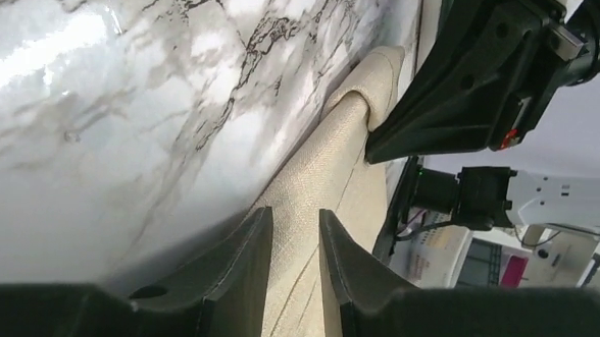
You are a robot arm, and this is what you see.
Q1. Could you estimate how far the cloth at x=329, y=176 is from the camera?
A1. ~7.5 in

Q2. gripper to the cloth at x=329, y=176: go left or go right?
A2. Right

